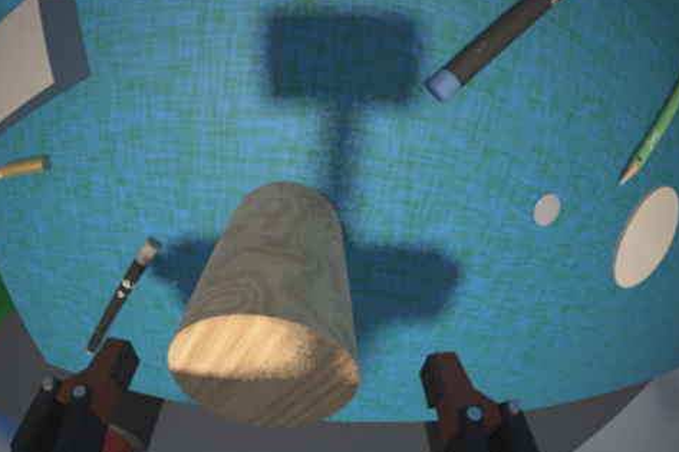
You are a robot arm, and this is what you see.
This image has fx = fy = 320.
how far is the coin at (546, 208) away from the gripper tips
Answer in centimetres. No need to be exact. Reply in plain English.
Straight-line range from the fingertips to the coin at (546, 208): 16 centimetres.
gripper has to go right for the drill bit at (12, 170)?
no
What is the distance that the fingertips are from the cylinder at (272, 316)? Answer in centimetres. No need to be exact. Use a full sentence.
The cylinder at (272, 316) lies roughly 4 centimetres from the fingertips.
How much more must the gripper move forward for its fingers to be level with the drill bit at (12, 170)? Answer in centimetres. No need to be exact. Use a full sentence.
The forward offset of the drill bit at (12, 170) from the gripper's fingertips along the approach axis is 6 centimetres.
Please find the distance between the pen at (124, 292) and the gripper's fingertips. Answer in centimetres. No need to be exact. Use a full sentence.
From the end effector fingertips to the pen at (124, 292) it is 12 centimetres.
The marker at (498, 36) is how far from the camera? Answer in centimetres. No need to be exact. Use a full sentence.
The estimated depth of the marker at (498, 36) from the camera is 9 centimetres.
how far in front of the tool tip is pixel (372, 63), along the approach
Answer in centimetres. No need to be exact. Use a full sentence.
The forward offset of pixel (372, 63) from the gripper's fingertips along the approach axis is 7 centimetres.
